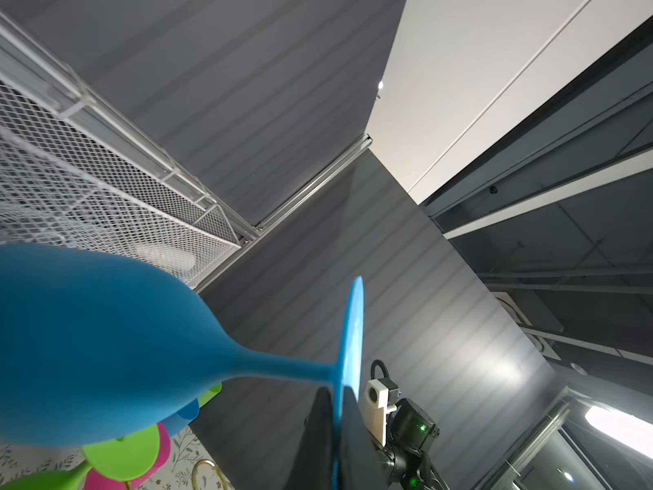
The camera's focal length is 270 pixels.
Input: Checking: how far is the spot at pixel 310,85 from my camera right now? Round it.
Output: 48 cm
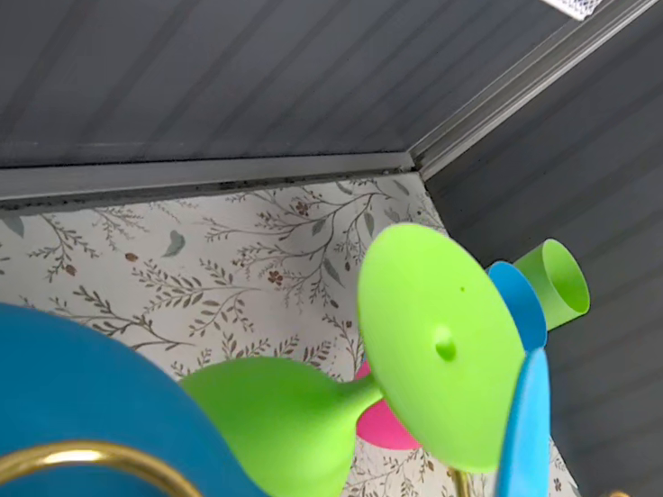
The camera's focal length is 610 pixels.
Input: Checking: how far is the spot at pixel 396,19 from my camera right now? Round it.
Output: 53 cm
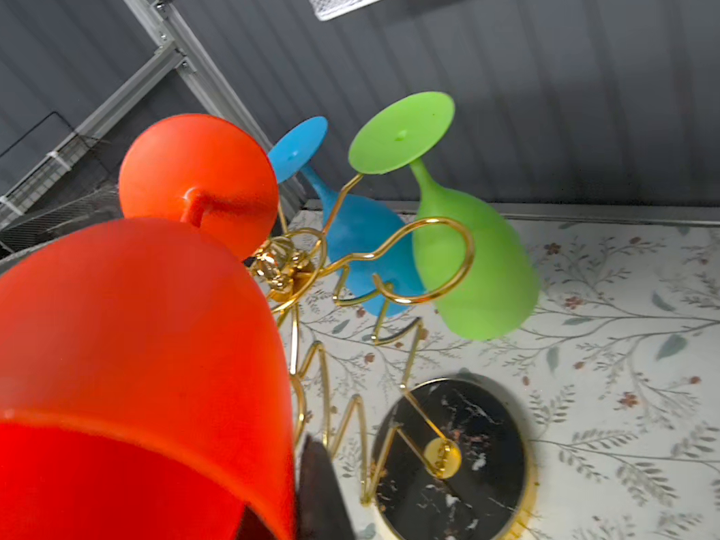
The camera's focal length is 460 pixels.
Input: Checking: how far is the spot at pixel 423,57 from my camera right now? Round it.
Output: 56 cm
